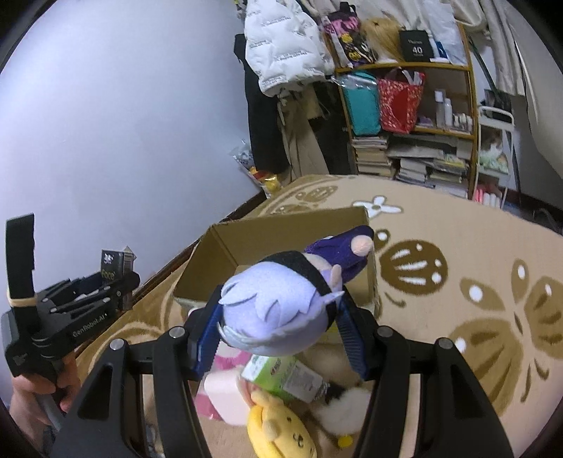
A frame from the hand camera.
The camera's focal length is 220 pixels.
what is distance of the purple-haired plush doll located at 278,310 to the camera
Answer in cm. Use a full sentence. Answer: The estimated depth of the purple-haired plush doll located at 278,310 from the camera is 8.5 cm.
What is the distance between the camera and the cardboard box located at 225,247, in cm? Use a full sentence. Answer: The distance between the lens and the cardboard box located at 225,247 is 36.5 cm.
Could you estimate how far the spot at pixel 326,373 is from the camera, in cm? Use a full sentence. Answer: The camera sees the spot at pixel 326,373 at a depth of 21.9 cm.
in the picture how much farther away the spot at pixel 158,230 is than the spot at pixel 223,416
Answer in cm. Use a full sentence. Answer: Measured from the camera, the spot at pixel 158,230 sits behind the spot at pixel 223,416 by 88.3 cm.
Quick one: depth of the spot at pixel 102,183, in cm? Use a full sentence. Answer: The depth of the spot at pixel 102,183 is 77.3 cm.
From where this photo was taken, how far away is the spot at pixel 369,170, in cm? Use a full sentence. Answer: The range from the camera to the spot at pixel 369,170 is 106.3 cm.
Tell me how far into the scene the spot at pixel 384,315 sits, measured from the camera. Answer in cm. Use a full sentence. Answer: The spot at pixel 384,315 has a depth from the camera of 25.2 cm.
I'm wondering how far the purple-haired plush doll located at 278,310 is from the cardboard box located at 225,247. Answer in cm. Use a full sentence. Answer: From the cardboard box located at 225,247 to the purple-haired plush doll located at 278,310 it is 29.5 cm.
